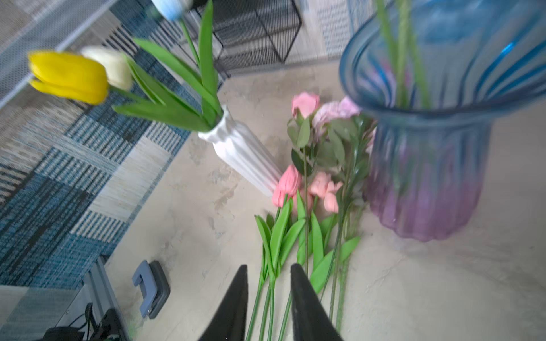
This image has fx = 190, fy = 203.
[request] camera to the surface at (x=356, y=124) distance pls
Answer in inches. Roughly is fine. Leave out the unit.
[reply] 12
[request] What's the distance to the surface at (x=105, y=302) from the camera position, in inches? Roughly is fine. Leave out the unit.
[reply] 19
[request] Report the depth value at the surface at (x=145, y=106). Answer in inches. Roughly is fine. Leave out the unit.
[reply] 7
[request] Where along the depth axis is the surface at (x=166, y=12), counting from the camera, in inches? Roughly is fine. Leave out the unit.
[reply] 7
[request] I need to know if the surface at (x=162, y=264) is closer than 8 in to the camera. (Y/N)
[reply] N
[request] How far from the camera would you say the surface at (x=171, y=240) is, in inches? Roughly is fine. Leave out the unit.
[reply] 19
